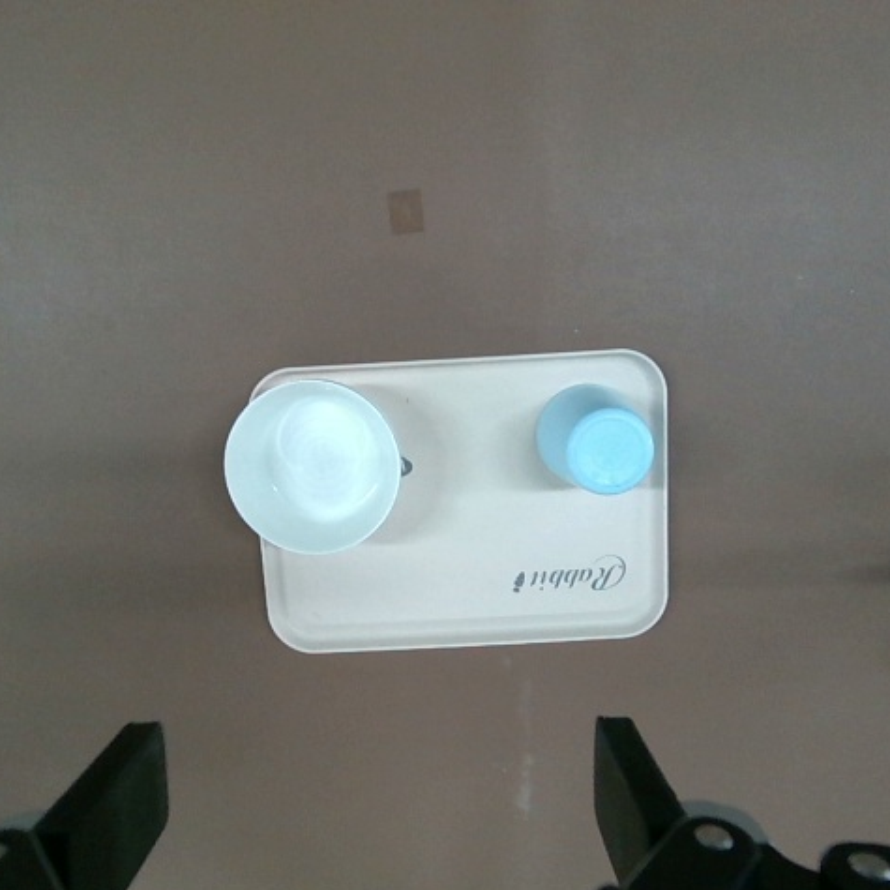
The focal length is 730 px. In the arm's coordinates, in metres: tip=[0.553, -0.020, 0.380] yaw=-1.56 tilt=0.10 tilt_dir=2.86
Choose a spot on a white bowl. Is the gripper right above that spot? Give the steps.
White bowl: at (313, 467)
Spot straight below the gripper: (430, 448)
Offset right in the picture ≈ -0.085 m
Offset up in the picture ≈ -0.010 m
Picture right, in the arm's axes = (cos(yaw), sin(yaw)) = (cos(-1.56), sin(-1.56)) = (0.011, -1.000)
Picture up, in the arm's axes = (-sin(yaw), cos(yaw)) = (1.000, 0.011)
Move = offset right × picture right + offset up × picture up = -0.085 × (0.011, -1.000) + (-0.010) × (1.000, 0.011) = (-0.011, 0.085) m
Target = tip + move = (0.553, -0.020) + (-0.011, 0.085) = (0.542, 0.065) m
Distance to move = √((-0.011)² + 0.085²) = 0.086 m
Lined up (within 0.02 m)? 0.086 ≥ 0.02, so no
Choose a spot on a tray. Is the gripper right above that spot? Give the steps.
Tray: at (461, 600)
Spot straight below the gripper: (430, 448)
Offset right in the picture ≈ 0.023 m
Offset up in the picture ≈ -0.119 m
Picture right, in the arm's axes = (cos(yaw), sin(yaw)) = (cos(-1.56), sin(-1.56)) = (0.011, -1.000)
Picture up, in the arm's axes = (-sin(yaw), cos(yaw)) = (1.000, 0.011)
Move = offset right × picture right + offset up × picture up = 0.023 × (0.011, -1.000) + (-0.119) × (1.000, 0.011) = (-0.119, -0.024) m
Target = tip + move = (0.553, -0.020) + (-0.119, -0.024) = (0.434, -0.044) m
Distance to move = √((-0.119)² + (-0.024)²) = 0.121 m
Lined up (within 0.02 m)? 0.121 ≥ 0.02, so no
